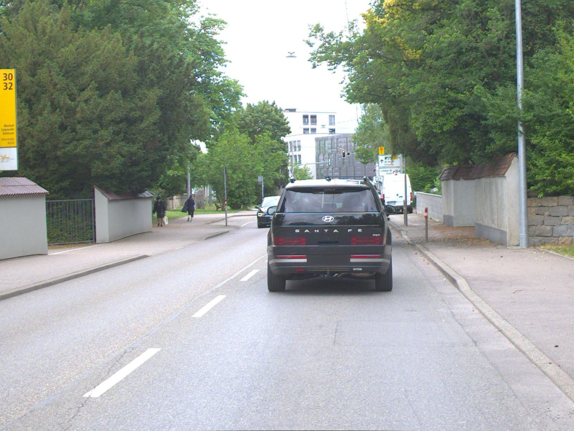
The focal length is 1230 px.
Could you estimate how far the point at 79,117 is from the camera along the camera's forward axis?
42215mm

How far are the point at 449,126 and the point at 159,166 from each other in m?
17.8

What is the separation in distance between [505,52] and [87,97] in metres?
17.6

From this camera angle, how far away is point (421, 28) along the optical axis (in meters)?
34.6

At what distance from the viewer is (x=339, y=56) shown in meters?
35.2

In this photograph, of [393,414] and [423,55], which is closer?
[393,414]

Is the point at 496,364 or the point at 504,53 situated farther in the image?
the point at 504,53

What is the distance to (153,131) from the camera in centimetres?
4353

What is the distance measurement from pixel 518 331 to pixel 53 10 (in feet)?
112

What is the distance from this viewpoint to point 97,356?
12.0 meters

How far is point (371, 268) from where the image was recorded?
17.6m

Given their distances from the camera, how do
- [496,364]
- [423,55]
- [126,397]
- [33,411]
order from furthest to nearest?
[423,55] > [496,364] > [126,397] > [33,411]

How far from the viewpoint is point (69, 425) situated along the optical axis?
8.22 m

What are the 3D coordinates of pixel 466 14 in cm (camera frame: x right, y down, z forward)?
(454, -502, 3095)

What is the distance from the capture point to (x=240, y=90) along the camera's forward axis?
79.3 meters

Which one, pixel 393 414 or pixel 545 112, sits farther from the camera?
pixel 545 112

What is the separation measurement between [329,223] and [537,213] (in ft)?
40.4

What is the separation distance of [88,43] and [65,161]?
577cm

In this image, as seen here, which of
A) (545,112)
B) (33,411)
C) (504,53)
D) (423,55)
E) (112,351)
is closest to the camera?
(33,411)

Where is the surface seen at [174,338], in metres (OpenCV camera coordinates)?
(-1.23, 1.34, 13.46)

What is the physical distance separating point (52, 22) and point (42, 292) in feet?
78.1

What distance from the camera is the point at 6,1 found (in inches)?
1976

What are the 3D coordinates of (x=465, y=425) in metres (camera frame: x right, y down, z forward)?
(1.20, 1.40, 8.26)
